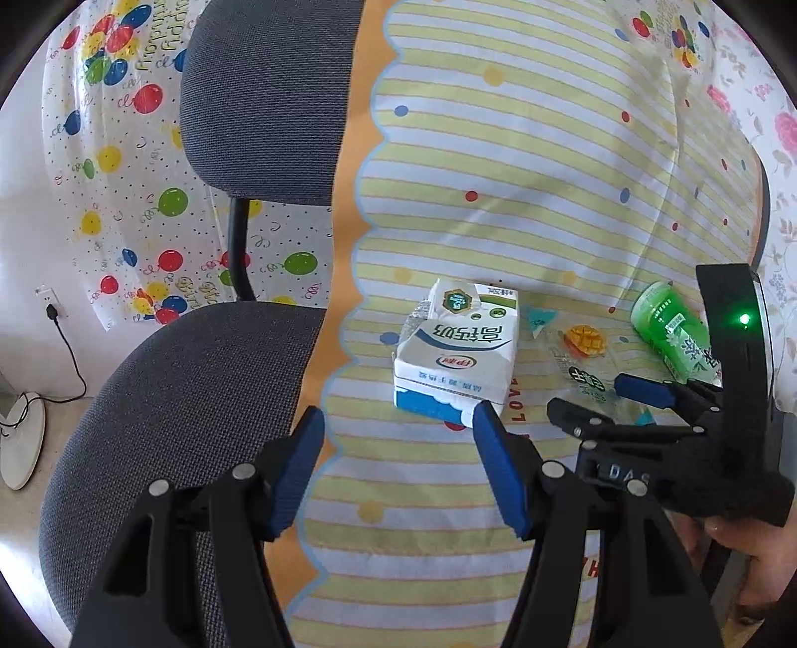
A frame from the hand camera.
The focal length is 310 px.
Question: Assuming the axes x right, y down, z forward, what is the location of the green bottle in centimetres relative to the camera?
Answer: (26.1, -1.9, 23.5)

